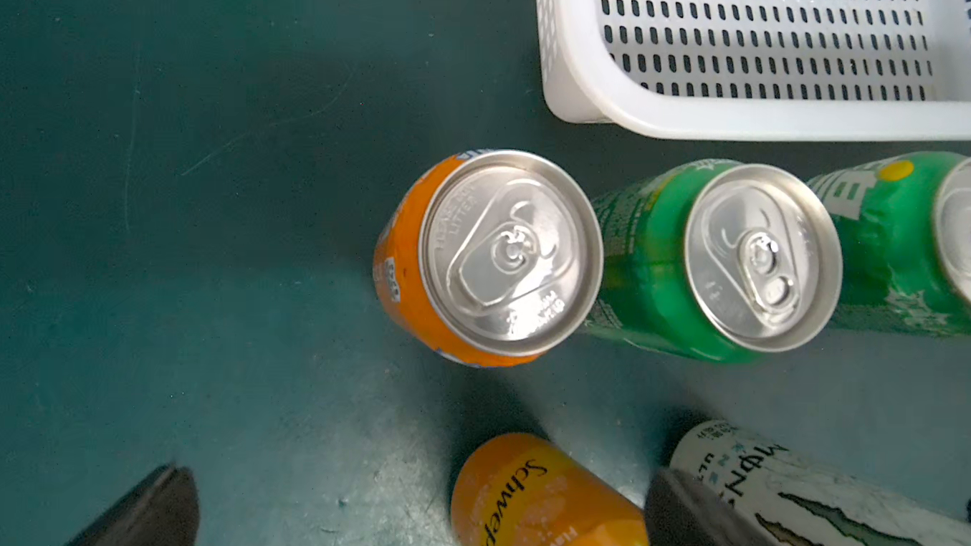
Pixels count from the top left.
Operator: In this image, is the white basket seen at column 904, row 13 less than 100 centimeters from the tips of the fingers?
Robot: Yes
